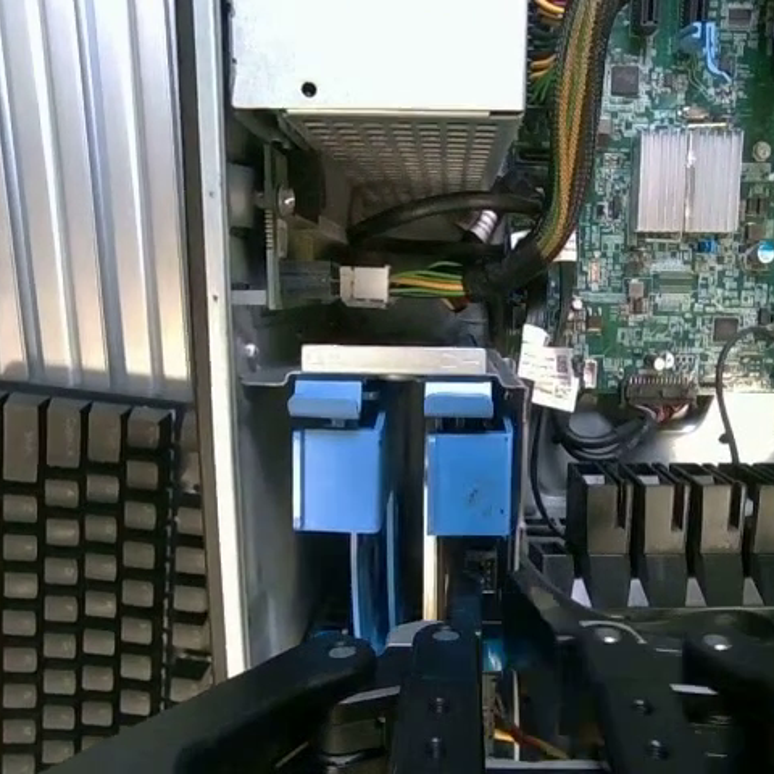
**Question:** Suppose a sheet of paper hides the photo's right half. Would most of the silver heatsink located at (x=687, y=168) be hidden?
**Answer:** yes

**Question:** Which side of the image has the silver heatsink in it, right or left?
**Answer:** right

